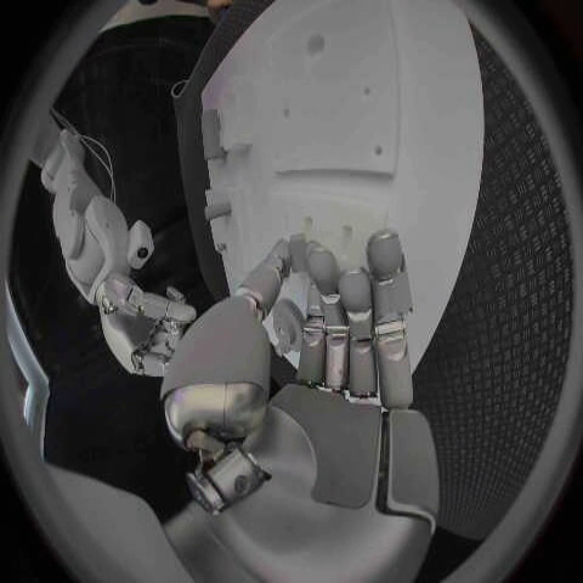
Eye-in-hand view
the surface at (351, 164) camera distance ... 8.9 centimetres
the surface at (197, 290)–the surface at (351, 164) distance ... 118.7 centimetres
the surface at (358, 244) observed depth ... 10.7 centimetres
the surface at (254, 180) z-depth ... 17.2 centimetres
